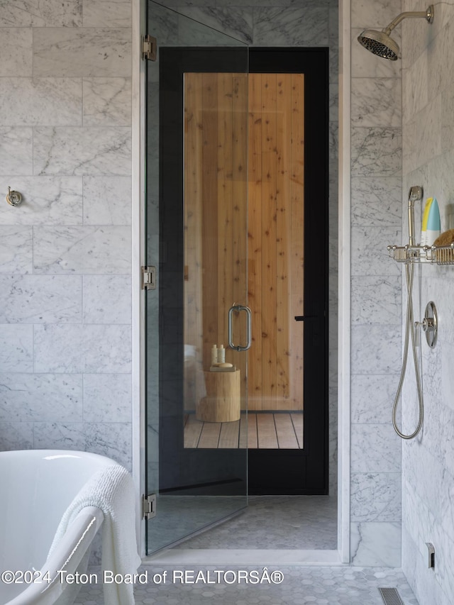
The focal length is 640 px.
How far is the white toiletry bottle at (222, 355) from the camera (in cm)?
321.9
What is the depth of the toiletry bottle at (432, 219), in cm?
221.3
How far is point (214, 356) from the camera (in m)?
3.19
